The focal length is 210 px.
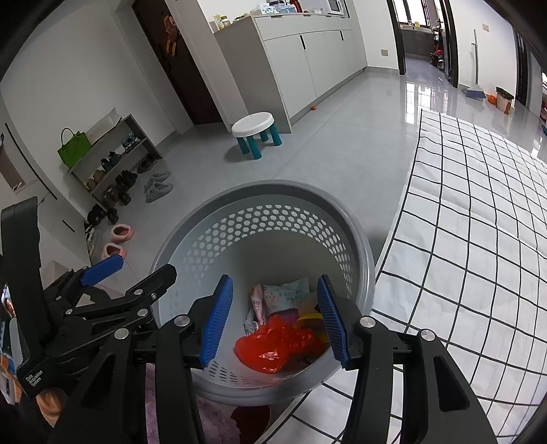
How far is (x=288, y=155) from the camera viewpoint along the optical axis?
3.716 ft

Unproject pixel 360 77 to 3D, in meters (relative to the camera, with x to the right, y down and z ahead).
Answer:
(1.012, -1.853, 1.831)

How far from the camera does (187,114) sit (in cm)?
205.5

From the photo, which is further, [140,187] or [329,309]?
[140,187]

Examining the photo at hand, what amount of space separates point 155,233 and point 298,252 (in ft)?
3.408

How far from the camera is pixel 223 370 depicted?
8.44 inches

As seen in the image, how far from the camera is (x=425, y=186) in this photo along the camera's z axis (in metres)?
0.219

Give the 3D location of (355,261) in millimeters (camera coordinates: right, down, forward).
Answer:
(74, 26, 183)

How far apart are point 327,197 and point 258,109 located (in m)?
1.321

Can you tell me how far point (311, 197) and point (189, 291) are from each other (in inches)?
8.78

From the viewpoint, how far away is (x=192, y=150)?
1.627 metres

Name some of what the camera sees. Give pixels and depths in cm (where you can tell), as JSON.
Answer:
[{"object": "black-and-white checked cloth", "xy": [479, 239]}, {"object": "red bag", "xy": [277, 345], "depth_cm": 27.8}]

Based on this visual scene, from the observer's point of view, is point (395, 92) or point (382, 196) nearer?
point (382, 196)

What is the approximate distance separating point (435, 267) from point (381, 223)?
615mm

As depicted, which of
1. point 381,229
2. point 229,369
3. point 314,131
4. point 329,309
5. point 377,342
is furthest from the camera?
point 314,131

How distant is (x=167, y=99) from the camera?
5.833 ft

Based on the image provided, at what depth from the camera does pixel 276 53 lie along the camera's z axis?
0.897m

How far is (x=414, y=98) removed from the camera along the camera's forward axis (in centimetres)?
129.2
